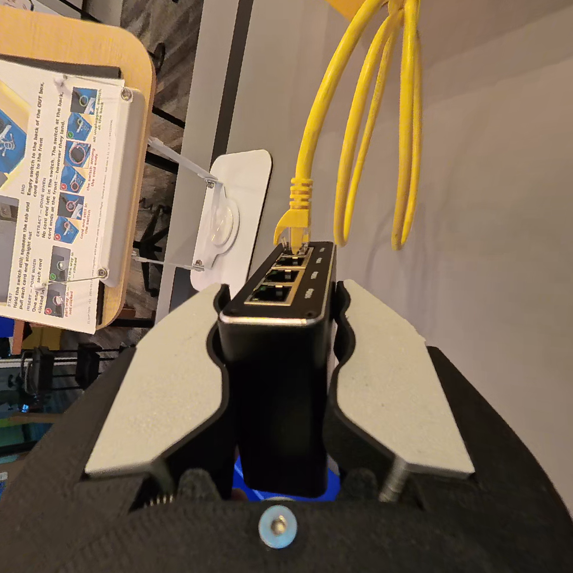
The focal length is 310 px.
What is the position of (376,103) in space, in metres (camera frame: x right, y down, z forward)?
(0.054, -0.108, 0.198)

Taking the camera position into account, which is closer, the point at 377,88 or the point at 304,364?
the point at 304,364

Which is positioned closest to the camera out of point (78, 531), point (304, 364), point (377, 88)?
point (78, 531)

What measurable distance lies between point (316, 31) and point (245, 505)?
496 millimetres

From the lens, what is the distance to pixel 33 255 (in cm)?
36.4

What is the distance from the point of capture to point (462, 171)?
25.9 cm

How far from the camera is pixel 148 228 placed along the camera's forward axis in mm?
2212

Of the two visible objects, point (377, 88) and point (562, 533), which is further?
point (377, 88)

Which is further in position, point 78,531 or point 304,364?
point 304,364

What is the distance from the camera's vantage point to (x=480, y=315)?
234mm

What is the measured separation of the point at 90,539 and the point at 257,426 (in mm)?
47

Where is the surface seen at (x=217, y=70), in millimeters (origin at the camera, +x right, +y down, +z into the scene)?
(-122, -375, 582)

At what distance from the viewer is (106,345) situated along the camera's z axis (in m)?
3.286

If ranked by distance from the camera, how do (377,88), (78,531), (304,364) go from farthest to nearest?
1. (377,88)
2. (304,364)
3. (78,531)

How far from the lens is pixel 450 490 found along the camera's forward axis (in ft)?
0.181

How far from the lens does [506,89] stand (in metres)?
0.245

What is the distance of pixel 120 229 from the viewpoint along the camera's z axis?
35.3 cm

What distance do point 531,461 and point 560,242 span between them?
205 mm

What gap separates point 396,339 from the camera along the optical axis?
3.65 inches

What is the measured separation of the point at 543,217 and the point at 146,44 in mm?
4142

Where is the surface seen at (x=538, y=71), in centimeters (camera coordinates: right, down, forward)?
(17.4, -14.6, 23.2)

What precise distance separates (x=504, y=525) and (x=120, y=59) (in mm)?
476

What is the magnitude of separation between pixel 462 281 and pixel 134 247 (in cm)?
225.3
